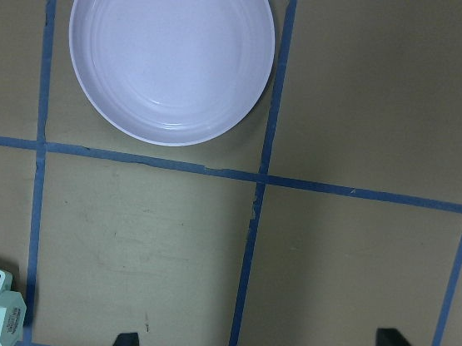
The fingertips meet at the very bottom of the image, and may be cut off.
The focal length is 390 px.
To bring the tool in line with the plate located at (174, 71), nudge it left.
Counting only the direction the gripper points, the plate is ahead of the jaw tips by 26.0 centimeters.
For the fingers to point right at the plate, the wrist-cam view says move up.
